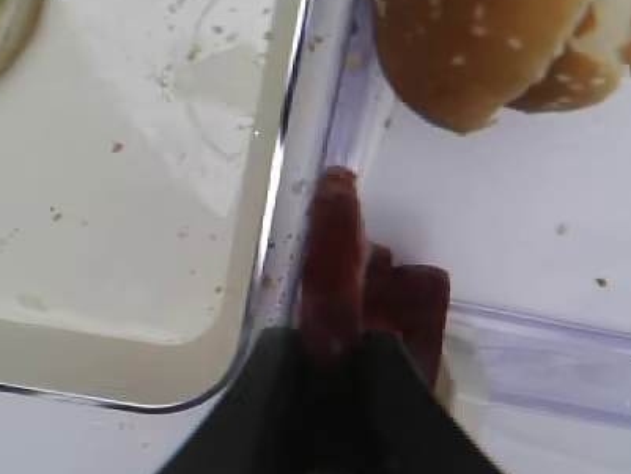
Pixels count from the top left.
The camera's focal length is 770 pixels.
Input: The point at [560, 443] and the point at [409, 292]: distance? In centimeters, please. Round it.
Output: 11
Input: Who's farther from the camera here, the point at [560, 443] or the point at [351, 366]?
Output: point at [560, 443]
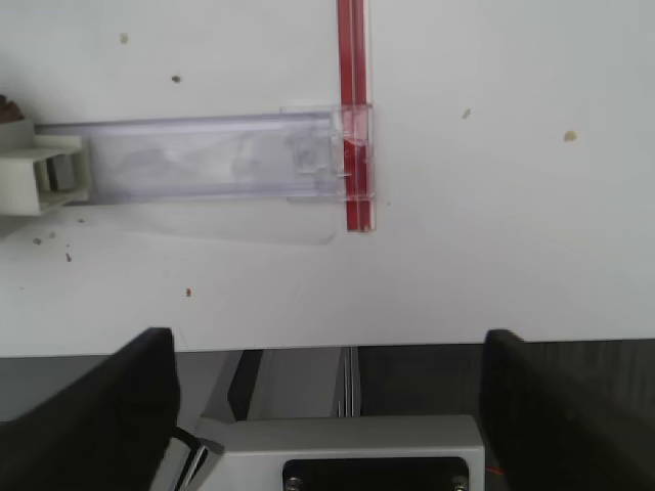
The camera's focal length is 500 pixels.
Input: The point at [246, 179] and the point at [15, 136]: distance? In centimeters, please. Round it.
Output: 8
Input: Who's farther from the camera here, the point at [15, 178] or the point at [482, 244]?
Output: point at [482, 244]
